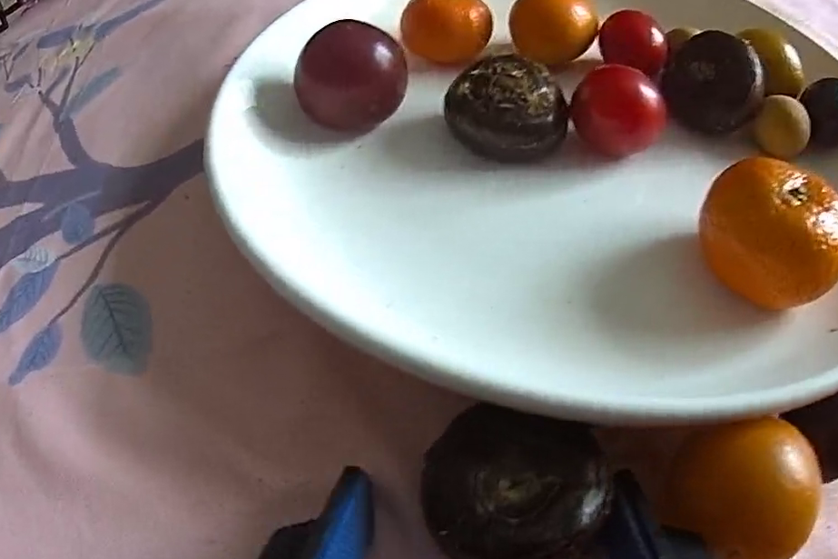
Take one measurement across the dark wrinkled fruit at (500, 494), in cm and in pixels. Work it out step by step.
Physical size ≈ 3.8 cm
Edges: (420, 478), (606, 517)
Size in pixels = √((606 − 420)² + (517 − 478)²) = 190 px
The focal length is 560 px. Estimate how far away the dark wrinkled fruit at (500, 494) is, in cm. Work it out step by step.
Distance from the camera = focal length × physical size ÷ size in pixels = 560 × 3.8 ÷ 190 = 11.2 cm
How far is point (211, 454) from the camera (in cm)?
12.9
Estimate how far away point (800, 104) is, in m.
0.177
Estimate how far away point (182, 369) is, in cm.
14.2
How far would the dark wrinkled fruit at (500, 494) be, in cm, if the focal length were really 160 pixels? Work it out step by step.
Distance from the camera = focal length × physical size ÷ size in pixels = 160 × 3.8 ÷ 190 = 3.2 cm
